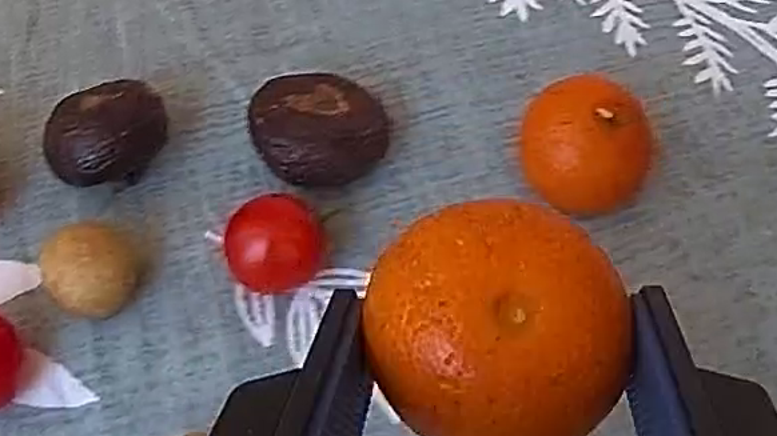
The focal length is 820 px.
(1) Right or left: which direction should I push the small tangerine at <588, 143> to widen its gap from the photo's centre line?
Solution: right
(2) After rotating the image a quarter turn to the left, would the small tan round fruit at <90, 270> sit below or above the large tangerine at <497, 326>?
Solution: below
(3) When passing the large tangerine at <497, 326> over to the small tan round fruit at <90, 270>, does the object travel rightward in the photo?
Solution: no
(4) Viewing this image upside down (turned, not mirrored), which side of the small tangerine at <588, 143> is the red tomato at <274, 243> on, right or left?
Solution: right
